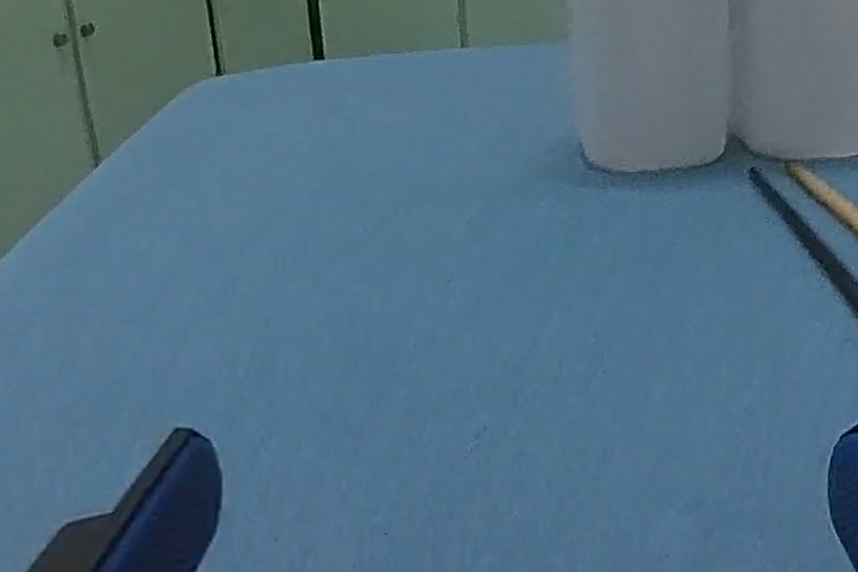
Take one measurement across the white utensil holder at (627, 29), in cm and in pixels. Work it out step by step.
True size ≈ 6.9 cm
Edges: (569, 29), (729, 29)
Apparent size = 729 - 569 = 160 px
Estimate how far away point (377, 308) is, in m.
0.240
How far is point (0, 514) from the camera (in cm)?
14.9
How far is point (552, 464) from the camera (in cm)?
17.1
